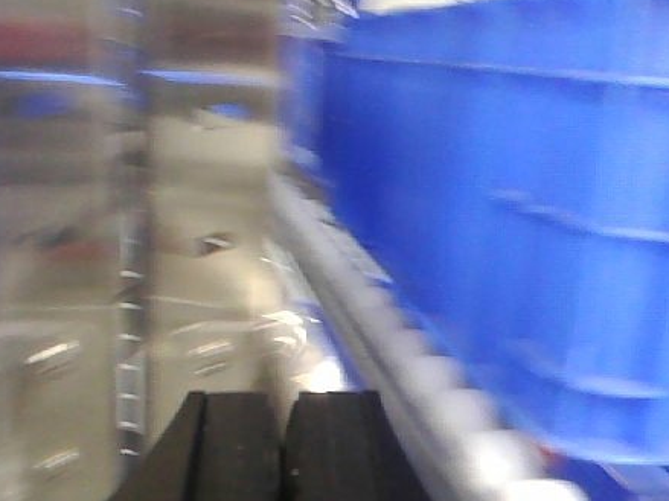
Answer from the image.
Between pixel (363, 280) and the blue crate at (561, 200), the greater distance from the camera belongs to pixel (363, 280).
Between pixel (456, 319) and pixel (183, 354), the greater distance from the camera belongs to pixel (456, 319).
Between pixel (383, 229) and pixel (456, 66), the greater distance from the camera belongs to pixel (383, 229).
The real-world distance between the blue crate at (561, 200) and pixel (468, 288) is approximately 0.086 m.
Pixel (468, 288) appears at a camera distance of 0.355 m.
From where the picture was taken, pixel (476, 22) is about 0.348 m away.
Straight-line distance, pixel (363, 280) to pixel (183, 354): 0.195 m.
